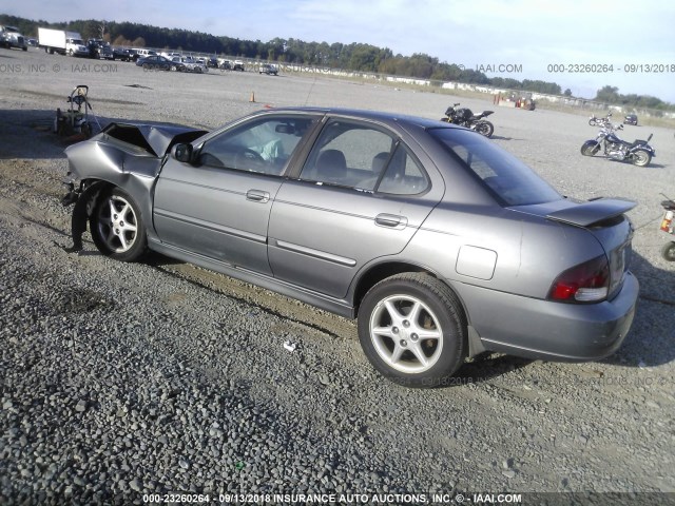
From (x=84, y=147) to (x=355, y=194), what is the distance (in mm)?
2945

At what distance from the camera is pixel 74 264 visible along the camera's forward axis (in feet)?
16.2

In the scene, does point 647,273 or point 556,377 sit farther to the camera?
point 647,273

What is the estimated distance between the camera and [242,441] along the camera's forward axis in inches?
111

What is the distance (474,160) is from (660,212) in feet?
25.6

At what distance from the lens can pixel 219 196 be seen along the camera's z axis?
4289 mm

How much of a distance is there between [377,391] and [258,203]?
1.60 metres

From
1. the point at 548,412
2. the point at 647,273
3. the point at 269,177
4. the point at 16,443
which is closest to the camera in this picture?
the point at 16,443

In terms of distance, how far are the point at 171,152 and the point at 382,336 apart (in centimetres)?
243

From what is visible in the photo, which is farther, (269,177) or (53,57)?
(53,57)

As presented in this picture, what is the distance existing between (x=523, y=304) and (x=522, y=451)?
2.61 ft

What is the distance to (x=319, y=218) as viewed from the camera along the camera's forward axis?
12.4 feet

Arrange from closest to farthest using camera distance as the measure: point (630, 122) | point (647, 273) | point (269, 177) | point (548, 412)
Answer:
point (548, 412)
point (269, 177)
point (647, 273)
point (630, 122)

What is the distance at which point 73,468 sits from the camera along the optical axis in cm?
252

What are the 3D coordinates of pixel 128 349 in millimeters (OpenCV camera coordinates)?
(-1358, 626, 3596)

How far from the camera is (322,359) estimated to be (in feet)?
12.4

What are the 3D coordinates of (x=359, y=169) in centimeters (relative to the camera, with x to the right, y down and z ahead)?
(15, -60, 394)

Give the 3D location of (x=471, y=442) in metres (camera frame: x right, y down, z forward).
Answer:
(0.73, 1.03, 3.03)

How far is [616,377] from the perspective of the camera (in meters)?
3.86

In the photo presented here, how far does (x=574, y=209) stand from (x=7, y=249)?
15.7 feet

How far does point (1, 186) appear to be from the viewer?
23.7 feet

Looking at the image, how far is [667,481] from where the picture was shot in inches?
111
